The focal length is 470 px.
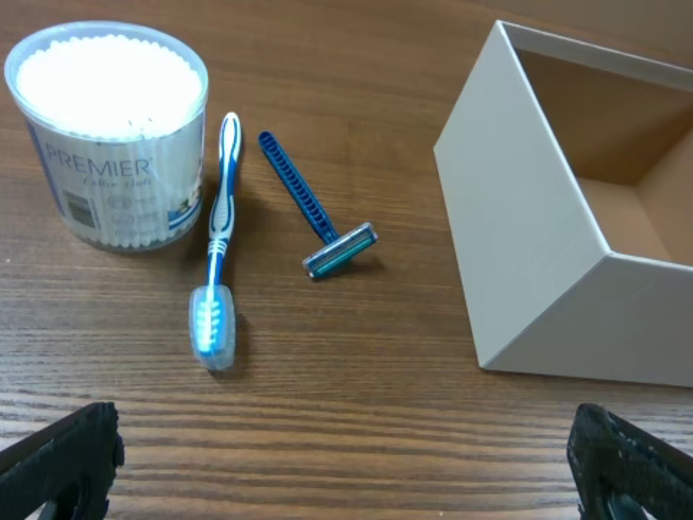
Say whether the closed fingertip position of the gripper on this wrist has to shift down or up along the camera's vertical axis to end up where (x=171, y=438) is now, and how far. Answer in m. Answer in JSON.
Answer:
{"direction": "down", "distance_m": 0.041}

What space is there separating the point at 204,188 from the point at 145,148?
8.8cm

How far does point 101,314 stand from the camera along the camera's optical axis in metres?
0.222

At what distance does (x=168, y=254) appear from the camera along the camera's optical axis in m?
0.250

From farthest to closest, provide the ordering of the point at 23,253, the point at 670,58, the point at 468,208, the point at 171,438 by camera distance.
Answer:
the point at 670,58 > the point at 468,208 > the point at 23,253 > the point at 171,438

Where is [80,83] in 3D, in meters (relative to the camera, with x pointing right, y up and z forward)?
(-0.113, 0.075, 0.198)

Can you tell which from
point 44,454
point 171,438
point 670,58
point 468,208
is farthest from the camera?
point 670,58

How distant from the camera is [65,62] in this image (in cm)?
20.2

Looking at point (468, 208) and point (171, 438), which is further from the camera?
point (468, 208)

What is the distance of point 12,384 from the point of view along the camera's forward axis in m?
0.194

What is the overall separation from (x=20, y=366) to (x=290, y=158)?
0.195 m

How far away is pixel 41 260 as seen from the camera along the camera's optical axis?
0.755 feet

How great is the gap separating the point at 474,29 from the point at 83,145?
46.5 cm

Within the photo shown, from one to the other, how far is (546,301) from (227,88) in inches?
10.55

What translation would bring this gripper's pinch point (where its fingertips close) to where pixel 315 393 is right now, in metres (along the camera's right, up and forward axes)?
(-0.014, -0.030, 0.129)

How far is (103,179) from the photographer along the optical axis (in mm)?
203

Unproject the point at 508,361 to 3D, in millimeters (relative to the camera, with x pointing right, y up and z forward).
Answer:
(87, -55, 250)

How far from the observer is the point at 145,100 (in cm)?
20.2

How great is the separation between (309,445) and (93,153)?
0.154 metres

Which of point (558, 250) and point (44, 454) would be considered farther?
point (558, 250)

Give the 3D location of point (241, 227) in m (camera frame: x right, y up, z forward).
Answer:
(-0.061, 0.019, 0.273)

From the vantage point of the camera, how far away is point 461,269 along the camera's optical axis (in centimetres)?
29.4

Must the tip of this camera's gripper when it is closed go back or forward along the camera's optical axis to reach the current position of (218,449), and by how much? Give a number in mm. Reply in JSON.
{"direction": "forward", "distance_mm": 103}

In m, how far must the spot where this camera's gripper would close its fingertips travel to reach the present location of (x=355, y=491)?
0.126

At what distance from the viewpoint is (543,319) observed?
22.0cm

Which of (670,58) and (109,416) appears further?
(670,58)

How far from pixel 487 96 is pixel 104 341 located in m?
0.261
